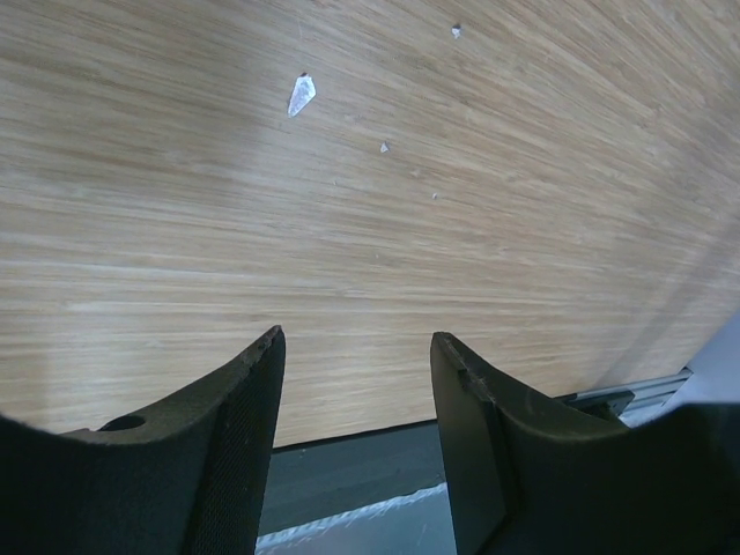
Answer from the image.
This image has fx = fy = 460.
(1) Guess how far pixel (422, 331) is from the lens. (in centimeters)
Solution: 30.6 cm
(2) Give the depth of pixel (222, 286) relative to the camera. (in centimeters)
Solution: 20.7 cm
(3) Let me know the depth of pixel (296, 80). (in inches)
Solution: 6.6 in
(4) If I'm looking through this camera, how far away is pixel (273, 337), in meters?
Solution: 0.137 m
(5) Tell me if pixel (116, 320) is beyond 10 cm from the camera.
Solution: yes
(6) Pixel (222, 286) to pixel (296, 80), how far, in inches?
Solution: 3.8 in
